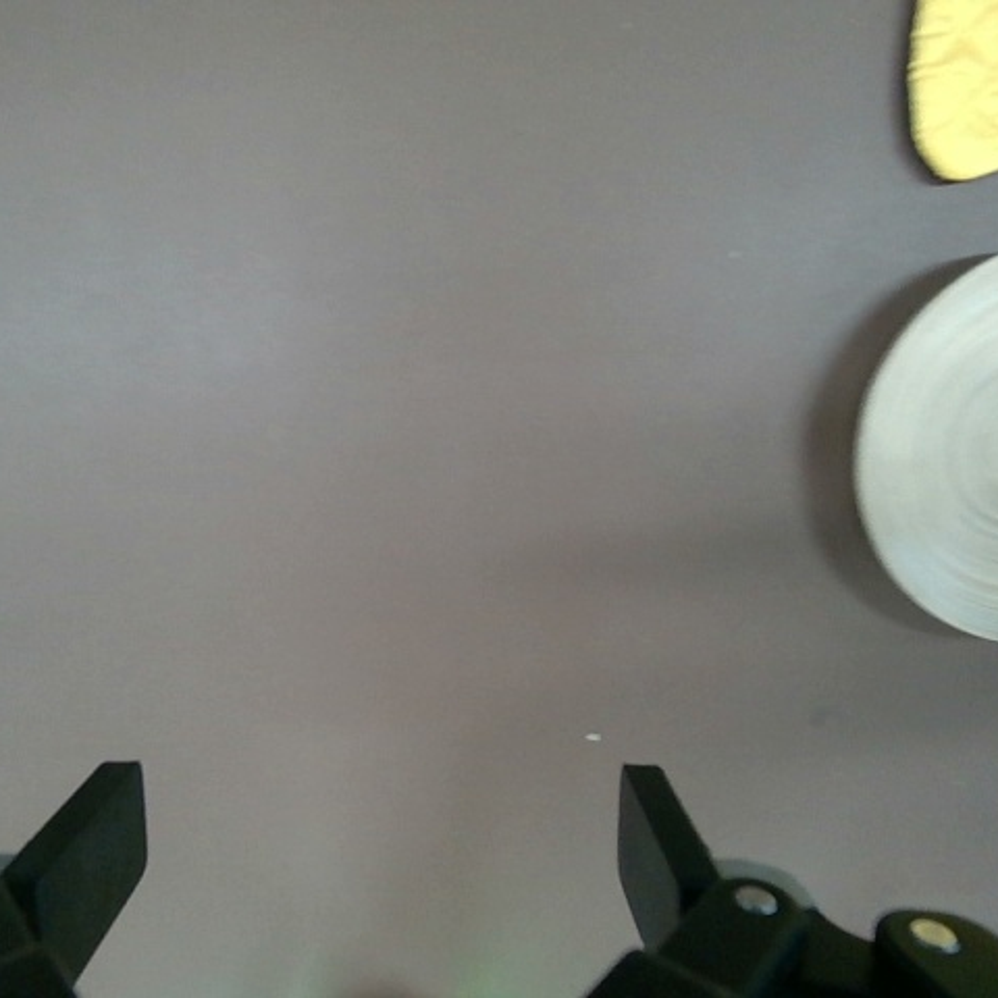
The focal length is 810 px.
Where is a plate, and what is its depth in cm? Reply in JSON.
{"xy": [992, 468], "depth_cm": 61.7}
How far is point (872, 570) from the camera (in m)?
0.64
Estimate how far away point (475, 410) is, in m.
0.61
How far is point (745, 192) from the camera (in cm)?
58.9
